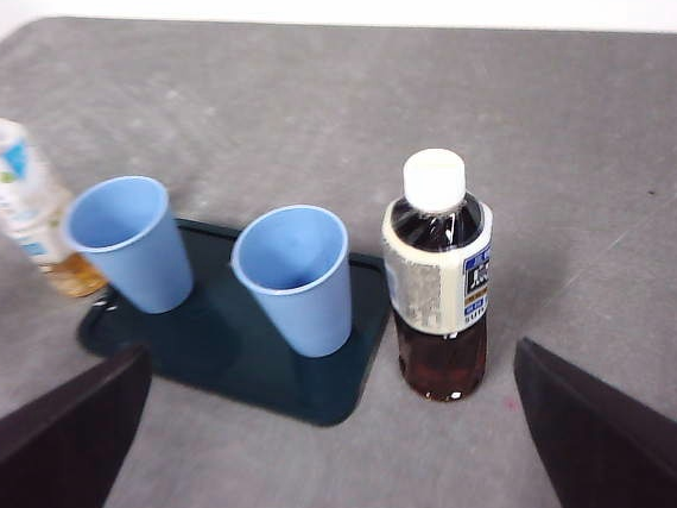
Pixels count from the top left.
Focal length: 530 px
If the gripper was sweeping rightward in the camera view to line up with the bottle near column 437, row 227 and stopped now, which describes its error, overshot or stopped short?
stopped short
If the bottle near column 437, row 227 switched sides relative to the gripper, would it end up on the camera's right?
no
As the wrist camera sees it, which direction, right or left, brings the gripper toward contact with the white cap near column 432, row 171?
right
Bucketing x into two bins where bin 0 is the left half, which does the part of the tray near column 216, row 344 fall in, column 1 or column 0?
column 0
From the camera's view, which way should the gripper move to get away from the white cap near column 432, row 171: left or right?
left
